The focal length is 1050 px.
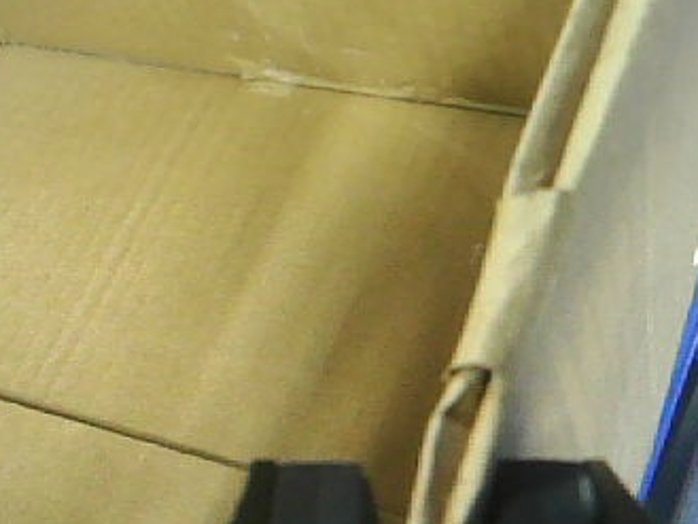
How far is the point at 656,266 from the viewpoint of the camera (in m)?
0.198

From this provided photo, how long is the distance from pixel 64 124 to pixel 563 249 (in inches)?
13.01

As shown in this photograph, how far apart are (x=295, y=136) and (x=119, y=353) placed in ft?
0.321

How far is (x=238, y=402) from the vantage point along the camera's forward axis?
32.7cm

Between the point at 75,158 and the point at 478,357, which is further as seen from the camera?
the point at 75,158

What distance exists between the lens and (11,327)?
36.2cm

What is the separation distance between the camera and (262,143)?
380mm

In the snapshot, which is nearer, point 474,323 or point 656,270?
point 474,323

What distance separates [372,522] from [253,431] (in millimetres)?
226

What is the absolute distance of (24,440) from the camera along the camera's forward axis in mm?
337

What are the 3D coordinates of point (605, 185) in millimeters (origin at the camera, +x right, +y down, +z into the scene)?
(30, -9, 123)

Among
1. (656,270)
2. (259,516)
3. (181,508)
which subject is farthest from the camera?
(181,508)

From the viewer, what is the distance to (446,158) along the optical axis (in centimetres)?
35.8

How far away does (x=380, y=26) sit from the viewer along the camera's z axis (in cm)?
34.1

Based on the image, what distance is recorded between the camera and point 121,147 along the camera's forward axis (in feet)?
1.294

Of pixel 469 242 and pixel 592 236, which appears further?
pixel 469 242

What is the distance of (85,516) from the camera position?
31.9 centimetres

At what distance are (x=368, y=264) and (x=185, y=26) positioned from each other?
0.375 ft

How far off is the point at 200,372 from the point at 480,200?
0.107 meters

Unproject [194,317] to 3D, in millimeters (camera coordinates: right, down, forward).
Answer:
(-50, 18, 347)

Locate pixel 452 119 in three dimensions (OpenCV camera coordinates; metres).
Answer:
(0.036, -0.050, 0.365)

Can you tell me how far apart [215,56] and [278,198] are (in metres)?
0.066

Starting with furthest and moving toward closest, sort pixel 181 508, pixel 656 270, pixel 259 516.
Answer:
pixel 181 508
pixel 656 270
pixel 259 516
